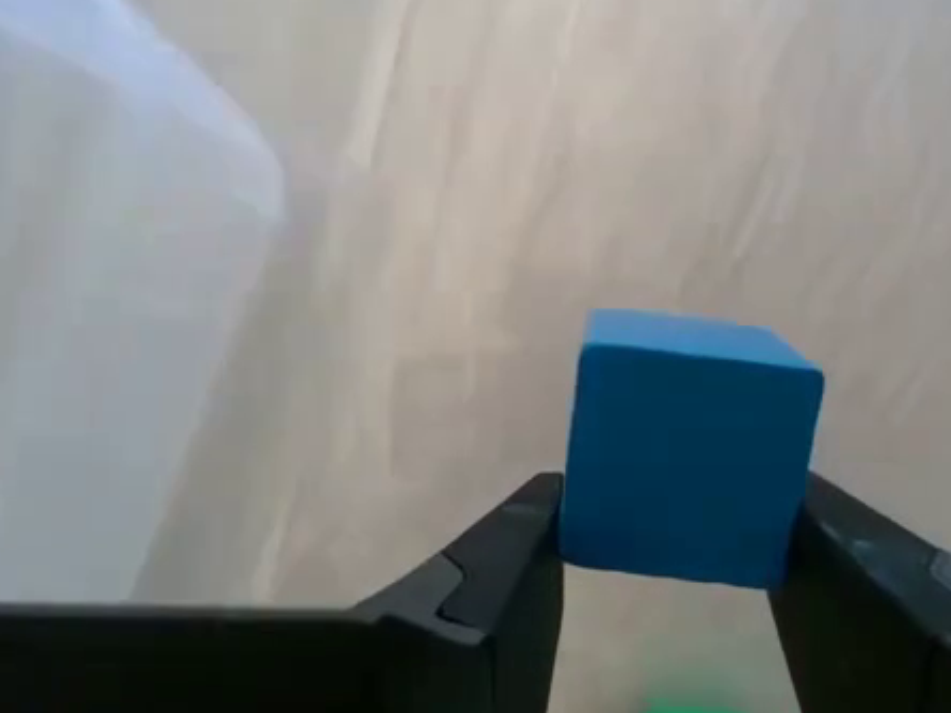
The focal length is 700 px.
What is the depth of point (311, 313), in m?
0.19
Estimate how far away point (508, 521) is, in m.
0.08
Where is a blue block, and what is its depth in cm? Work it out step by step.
Location: (697, 390)
Edges: (569, 433), (807, 463)
Apparent span = √((807 - 569)² + (463 - 433)²) = 240 px
Real span ≈ 2.9 cm
Distance = focal length × real span / apparent span = 700 × 2.9 / 240 = 8.5 cm
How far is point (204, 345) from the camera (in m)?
0.19
